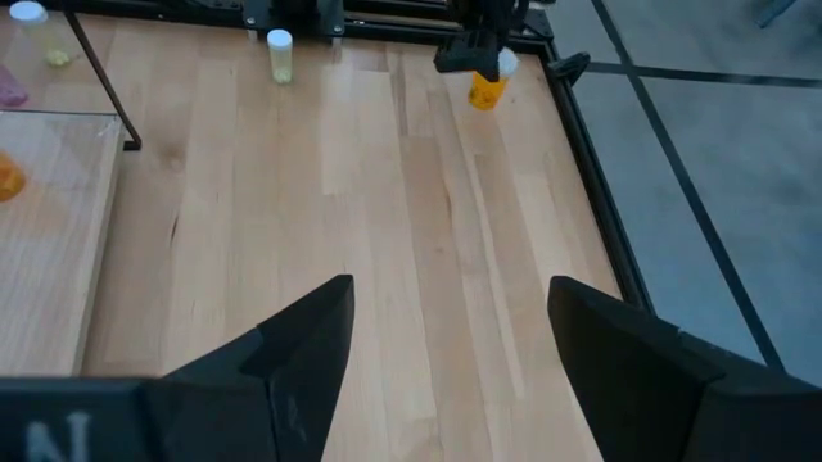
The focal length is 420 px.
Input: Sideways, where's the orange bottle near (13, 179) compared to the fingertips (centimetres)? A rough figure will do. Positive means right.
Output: -34
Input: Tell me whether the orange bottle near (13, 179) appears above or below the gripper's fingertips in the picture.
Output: above
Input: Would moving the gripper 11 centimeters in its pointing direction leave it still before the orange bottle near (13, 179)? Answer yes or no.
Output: yes
